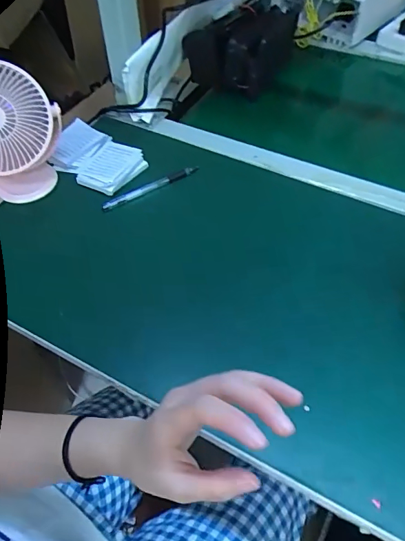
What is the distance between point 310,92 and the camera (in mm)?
946

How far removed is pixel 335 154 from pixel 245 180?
664 millimetres

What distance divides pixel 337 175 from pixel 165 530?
545mm

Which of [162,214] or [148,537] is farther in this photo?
[162,214]

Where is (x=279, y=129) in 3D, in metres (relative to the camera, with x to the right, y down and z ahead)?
(0.196, -0.359, 1.131)

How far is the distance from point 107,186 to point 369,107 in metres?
0.740

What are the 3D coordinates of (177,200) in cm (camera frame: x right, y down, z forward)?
(-4.0, -11.1, 70.6)

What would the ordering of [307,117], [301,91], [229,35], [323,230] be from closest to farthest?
[323,230] → [229,35] → [301,91] → [307,117]

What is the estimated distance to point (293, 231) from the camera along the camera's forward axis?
680 millimetres

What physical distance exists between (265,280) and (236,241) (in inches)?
3.12

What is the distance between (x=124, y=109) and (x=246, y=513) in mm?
648

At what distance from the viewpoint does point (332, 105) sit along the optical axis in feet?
3.365

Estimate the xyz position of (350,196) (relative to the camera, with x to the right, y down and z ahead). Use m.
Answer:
(0.219, -0.109, 0.656)

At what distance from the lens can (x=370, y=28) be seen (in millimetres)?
934

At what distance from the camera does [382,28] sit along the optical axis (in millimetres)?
961

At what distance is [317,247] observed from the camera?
0.667m

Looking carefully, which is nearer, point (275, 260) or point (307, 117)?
point (275, 260)

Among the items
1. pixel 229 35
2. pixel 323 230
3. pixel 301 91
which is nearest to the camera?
pixel 323 230

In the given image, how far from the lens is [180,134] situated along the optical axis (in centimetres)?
78.6

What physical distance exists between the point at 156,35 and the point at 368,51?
50.7 centimetres

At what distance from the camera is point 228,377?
0.942 feet

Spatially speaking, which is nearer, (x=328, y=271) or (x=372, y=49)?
(x=328, y=271)

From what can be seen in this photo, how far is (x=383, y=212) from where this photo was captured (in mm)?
633
